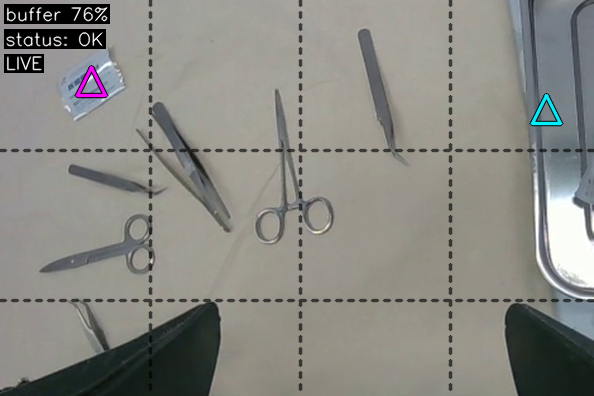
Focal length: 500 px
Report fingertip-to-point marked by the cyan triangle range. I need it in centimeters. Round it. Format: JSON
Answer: {"result_cm": 25}
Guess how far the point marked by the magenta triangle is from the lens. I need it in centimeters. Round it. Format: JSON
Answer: {"result_cm": 47}
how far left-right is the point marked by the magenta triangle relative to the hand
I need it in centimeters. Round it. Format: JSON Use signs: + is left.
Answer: {"left_cm": 26}
